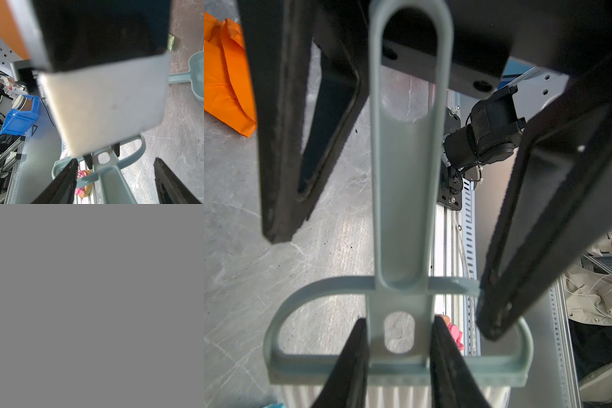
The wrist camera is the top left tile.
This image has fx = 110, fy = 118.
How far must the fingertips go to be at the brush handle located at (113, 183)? 1.2 cm.
